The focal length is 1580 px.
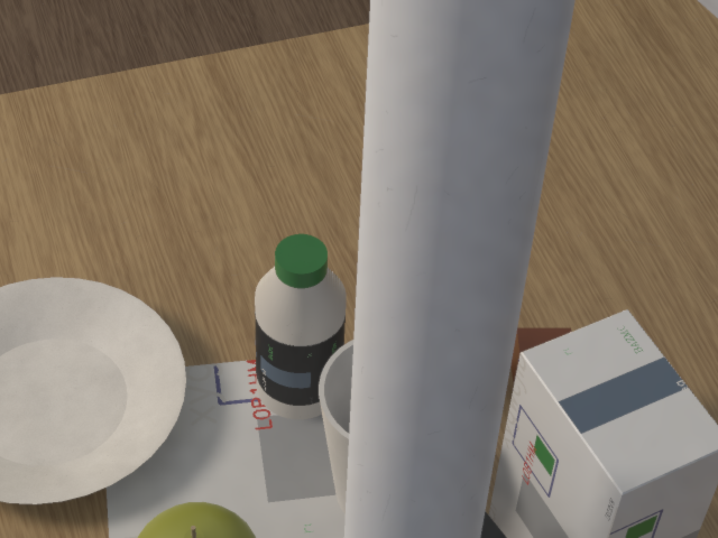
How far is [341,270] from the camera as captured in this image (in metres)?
1.054

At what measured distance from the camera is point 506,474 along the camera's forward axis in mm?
875

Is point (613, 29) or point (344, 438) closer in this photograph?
point (344, 438)

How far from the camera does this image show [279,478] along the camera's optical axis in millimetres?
947

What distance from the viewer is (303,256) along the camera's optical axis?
0.894m

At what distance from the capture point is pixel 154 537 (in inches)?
33.36

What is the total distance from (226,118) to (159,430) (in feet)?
0.943

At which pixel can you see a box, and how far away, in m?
(605, 442), 0.767 m

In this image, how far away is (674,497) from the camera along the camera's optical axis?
2.565 ft

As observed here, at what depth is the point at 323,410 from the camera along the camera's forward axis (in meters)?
0.855

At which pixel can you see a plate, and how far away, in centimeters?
[48,390], 97.7 centimeters

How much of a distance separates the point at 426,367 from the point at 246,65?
0.625 metres

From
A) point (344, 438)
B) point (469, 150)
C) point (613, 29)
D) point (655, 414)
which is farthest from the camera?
point (613, 29)

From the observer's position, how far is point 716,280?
1.061 m

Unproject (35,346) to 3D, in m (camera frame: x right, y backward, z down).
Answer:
(-0.204, -0.998, 0.049)

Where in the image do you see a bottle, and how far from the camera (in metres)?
(297, 326), 0.906 metres

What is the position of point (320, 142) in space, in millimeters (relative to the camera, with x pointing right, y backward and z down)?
(-28, -1130, -90)

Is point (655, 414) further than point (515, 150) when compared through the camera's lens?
Yes

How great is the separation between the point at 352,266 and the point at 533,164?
53.7 cm

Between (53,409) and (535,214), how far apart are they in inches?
19.32
